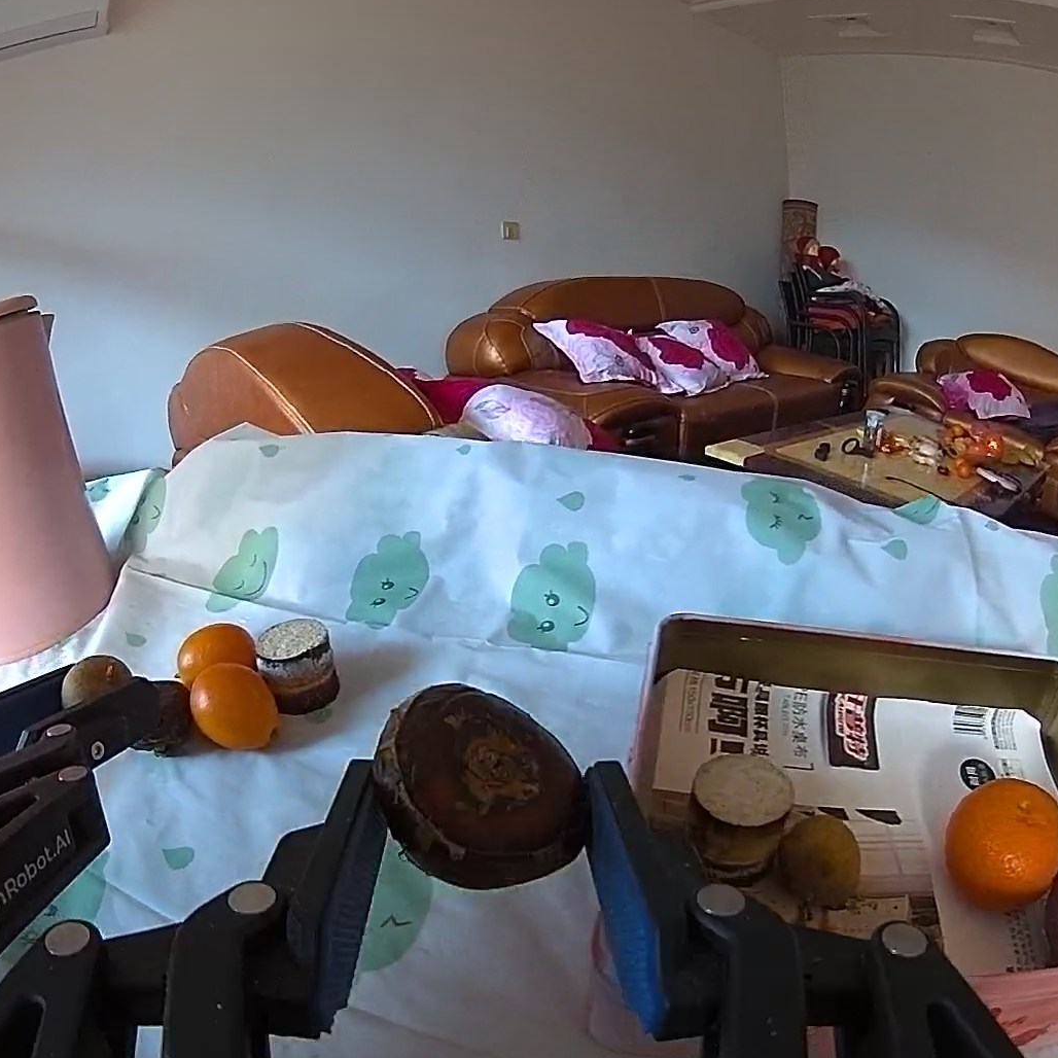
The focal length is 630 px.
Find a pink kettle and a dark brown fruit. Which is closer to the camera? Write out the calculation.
Pink kettle: at (6, 540), depth ≈ 30.0 cm
Dark brown fruit: at (481, 790), depth ≈ 10.6 cm
Compare the depths: 10.6 < 30.0
Closer to the camera: dark brown fruit
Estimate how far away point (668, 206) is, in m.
2.902
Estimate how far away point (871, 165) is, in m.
2.792
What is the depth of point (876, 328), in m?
3.038
